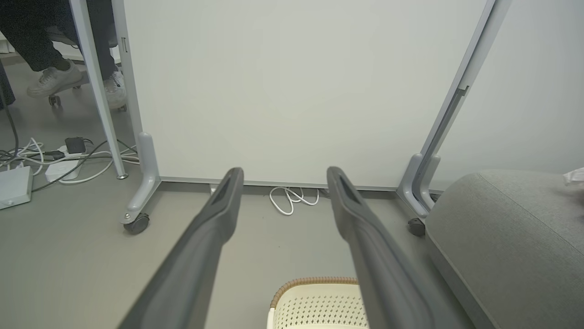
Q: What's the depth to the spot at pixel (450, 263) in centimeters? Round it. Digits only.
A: 56
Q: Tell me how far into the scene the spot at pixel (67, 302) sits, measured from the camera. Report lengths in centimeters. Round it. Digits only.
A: 47
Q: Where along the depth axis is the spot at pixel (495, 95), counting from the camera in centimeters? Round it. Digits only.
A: 74
